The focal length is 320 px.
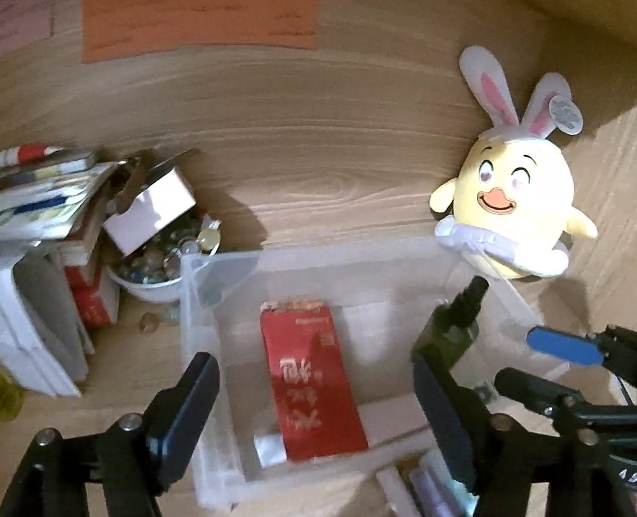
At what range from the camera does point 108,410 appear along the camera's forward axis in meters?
0.188

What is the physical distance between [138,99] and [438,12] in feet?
1.013

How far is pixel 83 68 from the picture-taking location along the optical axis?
18.3cm

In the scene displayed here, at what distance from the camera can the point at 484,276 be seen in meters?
0.272

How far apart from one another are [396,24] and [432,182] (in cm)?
21.4

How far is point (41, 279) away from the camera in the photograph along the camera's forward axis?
0.494 ft

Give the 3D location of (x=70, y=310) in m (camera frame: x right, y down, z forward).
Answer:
(-0.189, 0.037, 0.190)

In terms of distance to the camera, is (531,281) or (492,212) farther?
(531,281)

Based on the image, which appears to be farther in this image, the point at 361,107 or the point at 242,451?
the point at 361,107

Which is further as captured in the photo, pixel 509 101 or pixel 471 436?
pixel 509 101

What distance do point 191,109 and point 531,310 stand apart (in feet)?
1.111

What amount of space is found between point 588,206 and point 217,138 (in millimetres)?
438

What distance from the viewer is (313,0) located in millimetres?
219

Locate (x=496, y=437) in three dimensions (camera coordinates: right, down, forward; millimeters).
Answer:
(45, 45, 63)

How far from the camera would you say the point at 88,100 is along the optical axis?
0.665 ft

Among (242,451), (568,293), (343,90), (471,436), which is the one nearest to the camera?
(471,436)

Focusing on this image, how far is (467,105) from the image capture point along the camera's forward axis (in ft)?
1.117

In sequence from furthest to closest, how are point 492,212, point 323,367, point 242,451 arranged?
1. point 492,212
2. point 323,367
3. point 242,451

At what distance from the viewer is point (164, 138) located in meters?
0.257

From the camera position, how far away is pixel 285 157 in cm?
31.7

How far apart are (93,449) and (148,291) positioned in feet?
0.621

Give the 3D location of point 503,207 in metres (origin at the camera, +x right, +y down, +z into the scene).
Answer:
(0.198, -0.056, 0.304)

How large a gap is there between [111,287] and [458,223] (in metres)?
0.362
